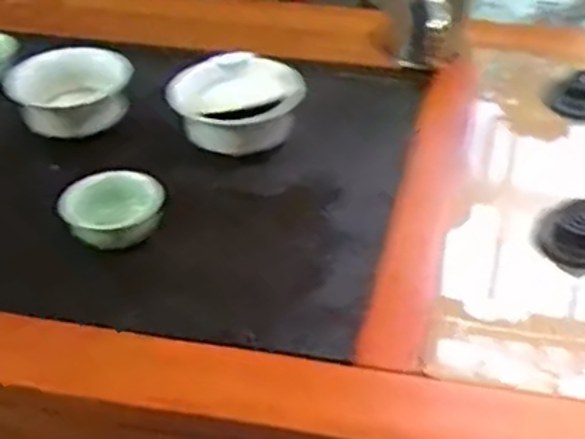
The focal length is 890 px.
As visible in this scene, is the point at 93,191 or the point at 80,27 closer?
the point at 93,191

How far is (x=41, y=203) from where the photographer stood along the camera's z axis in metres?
0.637

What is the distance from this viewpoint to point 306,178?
0.638m

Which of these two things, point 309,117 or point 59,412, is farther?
point 309,117

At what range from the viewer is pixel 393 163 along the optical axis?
2.028ft

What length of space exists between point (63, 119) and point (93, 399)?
0.913 ft

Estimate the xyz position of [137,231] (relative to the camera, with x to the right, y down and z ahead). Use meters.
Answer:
(-0.098, 0.008, 0.568)

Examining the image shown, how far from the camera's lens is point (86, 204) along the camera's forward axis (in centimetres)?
59.2

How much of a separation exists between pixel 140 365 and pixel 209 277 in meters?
0.129

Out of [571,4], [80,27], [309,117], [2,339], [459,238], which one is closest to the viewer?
[2,339]

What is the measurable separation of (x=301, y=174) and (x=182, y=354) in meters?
0.205

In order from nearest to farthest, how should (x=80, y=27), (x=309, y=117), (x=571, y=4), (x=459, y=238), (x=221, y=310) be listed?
(x=221, y=310) → (x=309, y=117) → (x=571, y=4) → (x=80, y=27) → (x=459, y=238)

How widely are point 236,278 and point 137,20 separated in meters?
0.372

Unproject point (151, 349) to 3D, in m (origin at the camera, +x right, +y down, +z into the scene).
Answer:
(-0.075, 0.070, 0.483)

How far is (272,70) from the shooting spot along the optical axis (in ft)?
2.195

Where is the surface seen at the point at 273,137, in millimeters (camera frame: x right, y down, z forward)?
(-13, -59, 646)

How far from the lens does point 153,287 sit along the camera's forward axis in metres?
0.594

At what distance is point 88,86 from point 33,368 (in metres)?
0.298

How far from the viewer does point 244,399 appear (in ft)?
1.484

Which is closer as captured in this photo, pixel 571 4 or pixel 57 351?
pixel 57 351

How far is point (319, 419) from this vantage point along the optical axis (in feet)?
1.470

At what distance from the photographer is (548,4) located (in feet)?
2.657

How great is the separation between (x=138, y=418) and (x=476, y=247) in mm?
844
